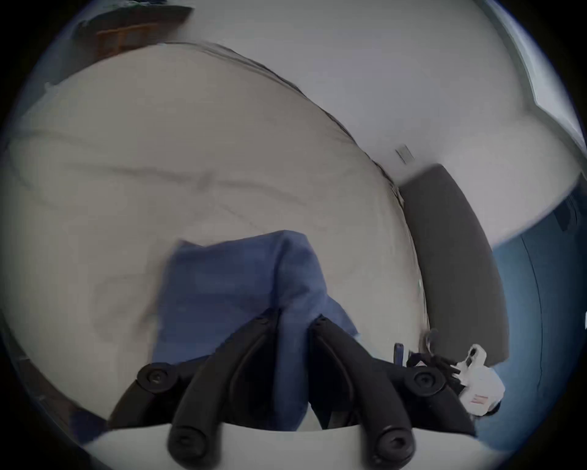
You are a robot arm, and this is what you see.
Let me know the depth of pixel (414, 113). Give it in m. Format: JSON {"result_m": 0.841}
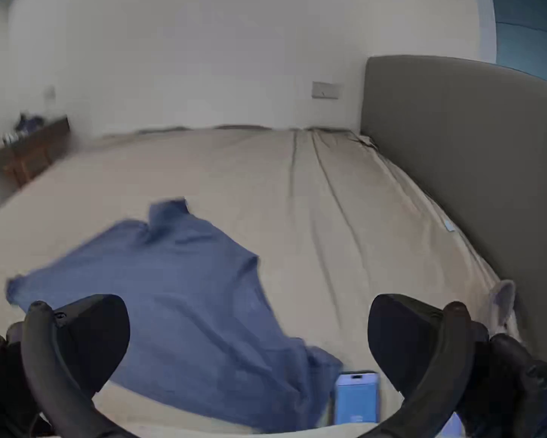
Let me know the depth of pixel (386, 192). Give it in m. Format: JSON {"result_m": 0.732}
